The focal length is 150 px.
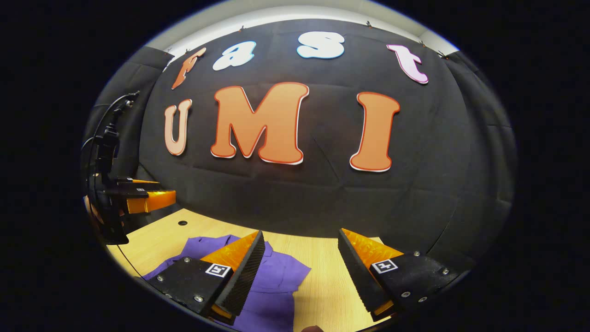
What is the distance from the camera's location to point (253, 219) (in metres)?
0.619

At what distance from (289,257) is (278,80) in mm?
702

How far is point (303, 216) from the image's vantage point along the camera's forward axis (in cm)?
57.8

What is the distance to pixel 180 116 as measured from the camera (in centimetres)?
48.8

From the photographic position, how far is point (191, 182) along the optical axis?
0.593 meters

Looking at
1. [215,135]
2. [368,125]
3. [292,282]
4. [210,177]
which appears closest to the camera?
[292,282]

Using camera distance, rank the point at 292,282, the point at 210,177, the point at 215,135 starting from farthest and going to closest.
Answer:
the point at 210,177
the point at 215,135
the point at 292,282

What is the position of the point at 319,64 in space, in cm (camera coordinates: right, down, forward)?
(7.6, -41.1, 37.6)

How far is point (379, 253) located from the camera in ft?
0.276

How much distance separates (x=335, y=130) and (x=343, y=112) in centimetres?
7.2

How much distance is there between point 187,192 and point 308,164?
2.141 ft

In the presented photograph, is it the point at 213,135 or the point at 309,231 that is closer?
the point at 213,135

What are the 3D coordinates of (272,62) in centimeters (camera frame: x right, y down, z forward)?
(-9.0, -44.6, 39.2)

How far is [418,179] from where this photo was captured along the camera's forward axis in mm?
458

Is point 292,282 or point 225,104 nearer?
point 292,282

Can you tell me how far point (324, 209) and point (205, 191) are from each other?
542 millimetres

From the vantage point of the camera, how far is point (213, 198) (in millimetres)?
606

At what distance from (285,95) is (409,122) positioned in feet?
1.478

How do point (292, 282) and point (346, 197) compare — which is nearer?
point (292, 282)

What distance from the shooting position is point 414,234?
0.536 metres

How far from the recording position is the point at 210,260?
0.257ft

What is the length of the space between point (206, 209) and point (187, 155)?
32.3 centimetres

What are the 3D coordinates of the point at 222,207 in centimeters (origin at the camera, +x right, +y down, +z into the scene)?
(-35.4, 20.1, 61.9)
